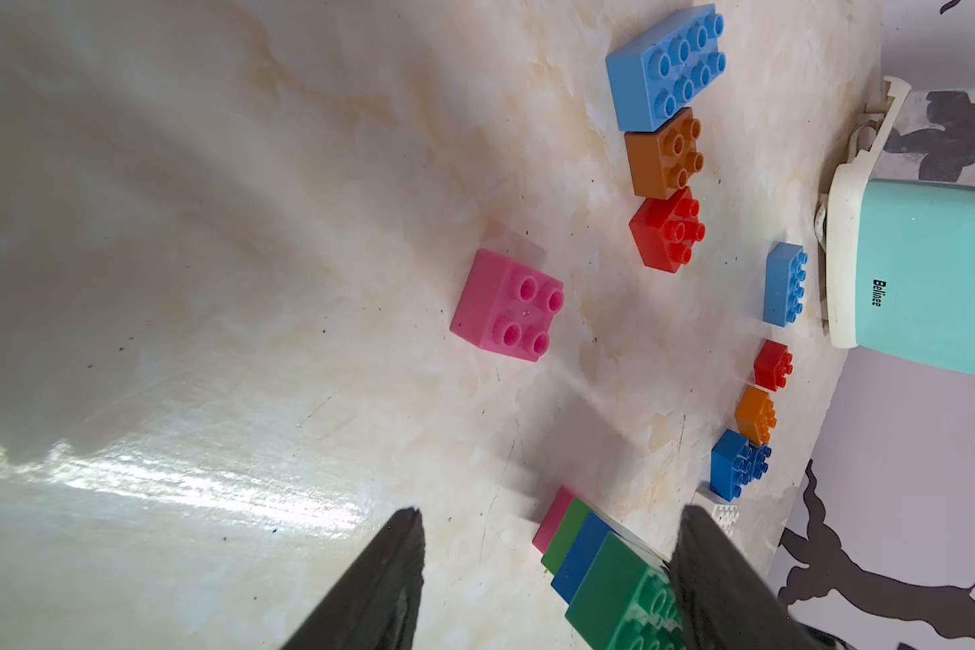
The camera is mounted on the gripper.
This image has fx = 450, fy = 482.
Prompt: End effector frame, image vertical: up or down toward the long green brick located at <622, 611>?
Response: down

Prompt: Report fingertip-to-blue brick located at <671, 61> range.
Response: 17.6 cm

Prompt: Horizontal and vertical move so the jaws point at the pink brick located at <511, 300>?
Response: left: 1.1 cm, up: 1.3 cm

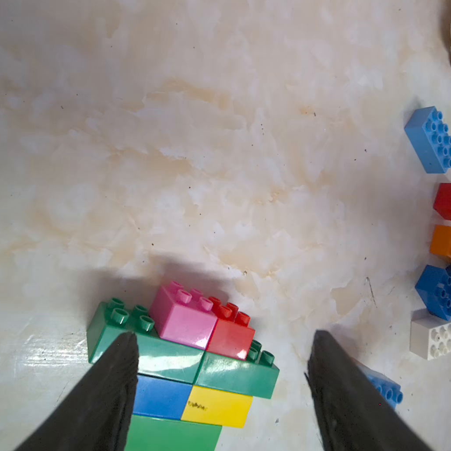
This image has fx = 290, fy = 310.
Prompt: End effector frame, image vertical: up or down toward the long green brick located at <169, 360>?
Response: down

Prompt: Report fingertip-to-pink brick located at <180, 310> range.
Response: 7.9 cm

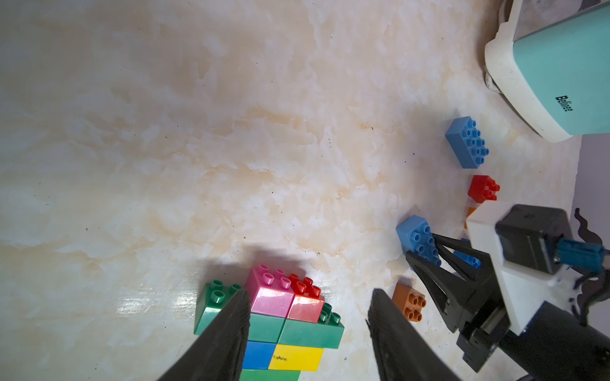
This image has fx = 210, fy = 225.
Prompt: End effector frame, image vertical: up or down toward the long green brick located at <301, 334>?
Response: down

Prompt: Report fingertip-to-pink brick located at <272, 294> range.
Response: 7.9 cm

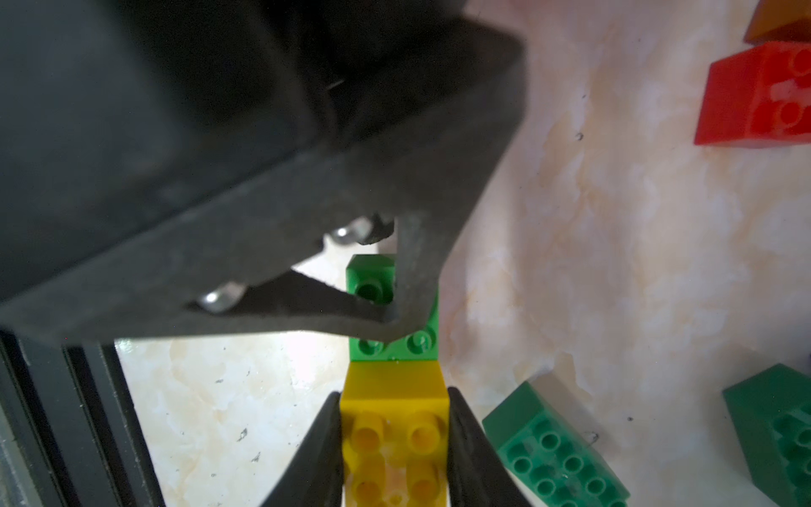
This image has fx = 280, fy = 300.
Prompt: End effector frame, image vertical: up or down toward the yellow brick located at <395, 404>?
Response: up

Prompt: Report fingertip-to-green brick located at <542, 449> range.
Response: 8.0 cm

